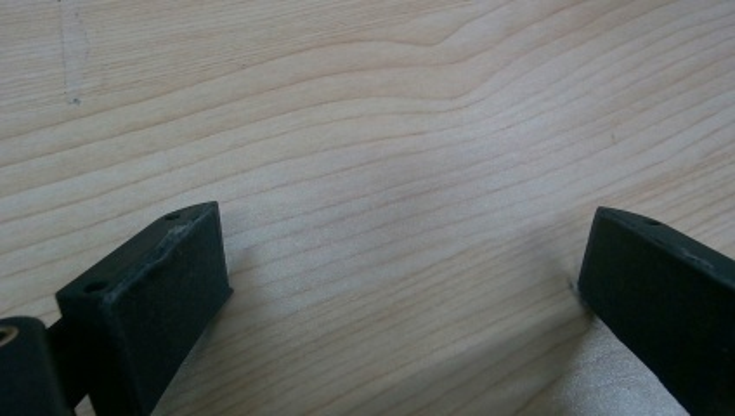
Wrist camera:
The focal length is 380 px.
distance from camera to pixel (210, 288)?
81mm
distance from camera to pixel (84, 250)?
104mm
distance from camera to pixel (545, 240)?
106mm
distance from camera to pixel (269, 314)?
98mm
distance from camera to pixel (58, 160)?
116mm
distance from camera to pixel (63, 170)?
115mm
